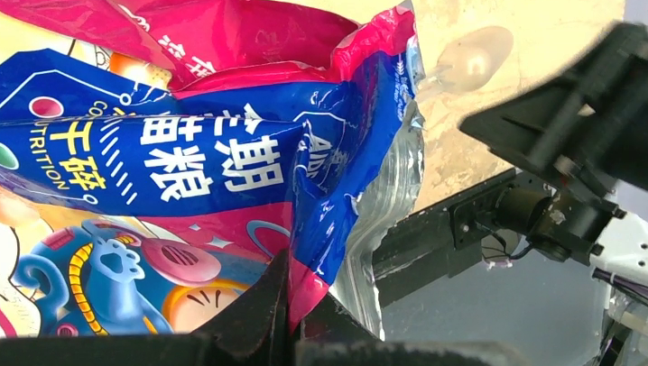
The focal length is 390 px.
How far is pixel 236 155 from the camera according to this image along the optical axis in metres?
0.134

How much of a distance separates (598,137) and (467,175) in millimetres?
290

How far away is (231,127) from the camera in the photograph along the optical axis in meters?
0.133

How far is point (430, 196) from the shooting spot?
20.17 inches

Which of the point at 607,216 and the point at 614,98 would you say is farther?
the point at 607,216

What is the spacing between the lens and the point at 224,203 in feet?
0.466

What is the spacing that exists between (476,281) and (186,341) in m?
0.632

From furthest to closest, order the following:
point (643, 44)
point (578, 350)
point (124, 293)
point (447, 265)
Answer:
1. point (578, 350)
2. point (447, 265)
3. point (643, 44)
4. point (124, 293)

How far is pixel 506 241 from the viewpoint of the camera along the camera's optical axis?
58.6 cm

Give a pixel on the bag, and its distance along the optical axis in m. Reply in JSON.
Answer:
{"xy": [154, 154], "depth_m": 0.134}

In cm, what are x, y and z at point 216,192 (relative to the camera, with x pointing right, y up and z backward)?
(-3.9, -0.4, -14.0)

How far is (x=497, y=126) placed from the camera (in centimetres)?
29.4

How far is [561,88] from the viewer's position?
26.0cm

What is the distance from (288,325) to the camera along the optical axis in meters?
0.084

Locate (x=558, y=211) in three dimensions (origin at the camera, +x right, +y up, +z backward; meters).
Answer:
(0.283, -0.035, -0.469)

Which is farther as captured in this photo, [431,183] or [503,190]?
[503,190]

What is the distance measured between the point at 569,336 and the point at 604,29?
59.3 cm

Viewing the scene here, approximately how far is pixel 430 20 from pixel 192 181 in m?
0.389
